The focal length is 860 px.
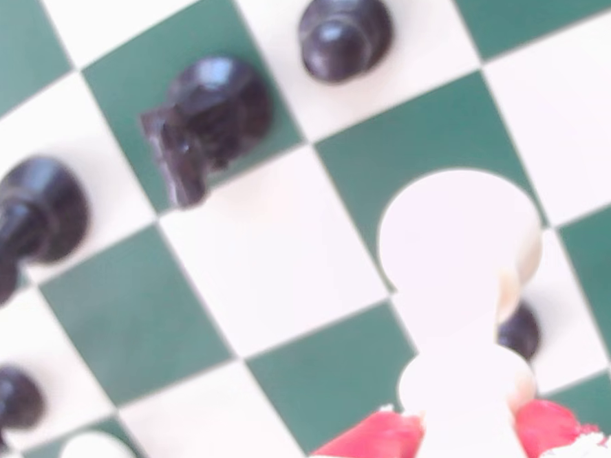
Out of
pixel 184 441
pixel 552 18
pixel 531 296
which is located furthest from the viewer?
pixel 184 441

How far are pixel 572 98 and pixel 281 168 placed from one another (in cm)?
6.0

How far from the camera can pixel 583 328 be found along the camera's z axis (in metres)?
0.178

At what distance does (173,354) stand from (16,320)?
4.2 cm

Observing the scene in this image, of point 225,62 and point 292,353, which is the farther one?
point 292,353

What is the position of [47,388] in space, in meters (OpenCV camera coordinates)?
(-0.066, 0.039, 0.200)

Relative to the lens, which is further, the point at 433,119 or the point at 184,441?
the point at 184,441

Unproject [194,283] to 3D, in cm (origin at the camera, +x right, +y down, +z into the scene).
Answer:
(-2.5, 1.2, 18.4)

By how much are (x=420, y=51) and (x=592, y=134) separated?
3.8 cm

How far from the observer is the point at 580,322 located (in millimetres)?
177

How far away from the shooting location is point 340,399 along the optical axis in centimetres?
19.1

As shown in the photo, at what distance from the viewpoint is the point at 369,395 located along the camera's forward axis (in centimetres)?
18.9

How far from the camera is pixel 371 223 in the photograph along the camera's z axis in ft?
0.573

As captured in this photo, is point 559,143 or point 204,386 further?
point 204,386

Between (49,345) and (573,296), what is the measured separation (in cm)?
12.3

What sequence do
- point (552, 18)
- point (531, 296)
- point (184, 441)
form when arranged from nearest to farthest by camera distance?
1. point (552, 18)
2. point (531, 296)
3. point (184, 441)

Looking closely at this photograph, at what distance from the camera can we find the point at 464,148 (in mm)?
167

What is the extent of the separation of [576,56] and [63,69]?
0.346ft

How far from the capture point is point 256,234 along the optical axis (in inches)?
7.02

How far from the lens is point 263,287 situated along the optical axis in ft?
0.599

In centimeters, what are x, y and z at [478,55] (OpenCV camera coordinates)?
(3.3, -3.4, 16.0)

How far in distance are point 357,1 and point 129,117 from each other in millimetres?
54

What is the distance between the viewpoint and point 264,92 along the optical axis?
0.166 m
